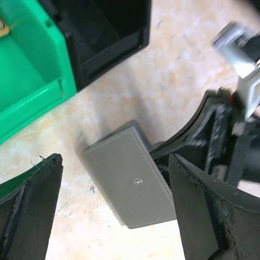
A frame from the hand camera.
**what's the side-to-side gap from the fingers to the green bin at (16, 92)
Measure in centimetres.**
10.6 centimetres left, more or less.

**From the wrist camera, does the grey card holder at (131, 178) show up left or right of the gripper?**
Hmm, right.

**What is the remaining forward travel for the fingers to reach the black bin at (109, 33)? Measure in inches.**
Looks like 8.6 inches.

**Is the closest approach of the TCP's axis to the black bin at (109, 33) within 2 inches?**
yep

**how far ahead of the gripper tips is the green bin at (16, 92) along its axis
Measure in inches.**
Estimated 4.4 inches.

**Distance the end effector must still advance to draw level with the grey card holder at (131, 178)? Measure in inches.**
1.2 inches.

